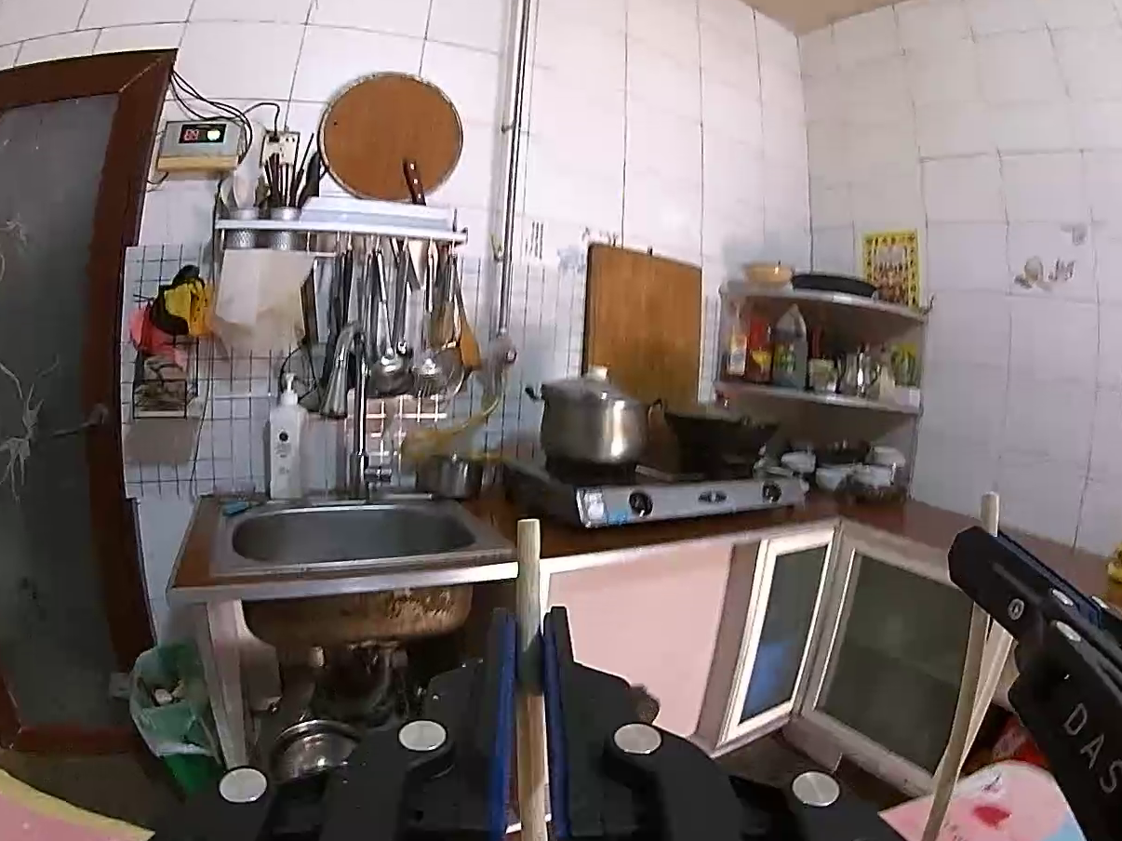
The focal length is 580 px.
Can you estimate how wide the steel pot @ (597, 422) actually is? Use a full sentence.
The real width of the steel pot @ (597, 422) is roughly 0.241 metres.
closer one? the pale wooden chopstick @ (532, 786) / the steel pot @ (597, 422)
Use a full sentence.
Of the pale wooden chopstick @ (532, 786) and the steel pot @ (597, 422), the lower depth value goes to the pale wooden chopstick.
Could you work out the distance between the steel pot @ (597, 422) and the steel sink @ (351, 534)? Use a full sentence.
The real-world distance between the steel pot @ (597, 422) and the steel sink @ (351, 534) is approximately 0.555 metres.
